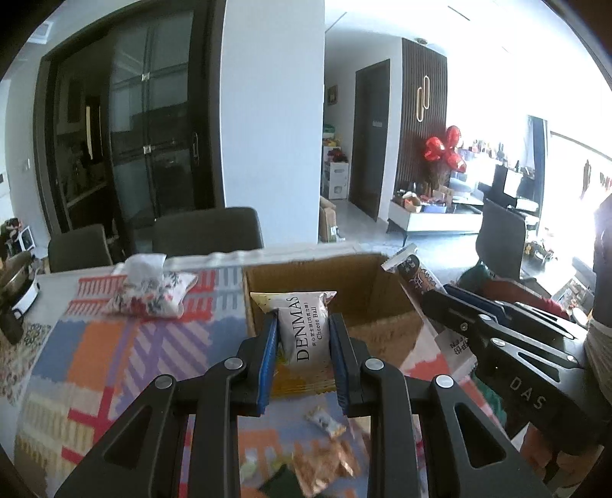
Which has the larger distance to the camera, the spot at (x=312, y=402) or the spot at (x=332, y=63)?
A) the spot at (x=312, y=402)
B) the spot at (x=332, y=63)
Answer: B
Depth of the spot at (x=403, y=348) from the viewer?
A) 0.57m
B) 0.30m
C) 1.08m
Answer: B
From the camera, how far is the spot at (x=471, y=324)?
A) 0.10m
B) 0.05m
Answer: A
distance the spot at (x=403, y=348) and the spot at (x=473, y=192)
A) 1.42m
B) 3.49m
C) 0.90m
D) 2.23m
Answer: B
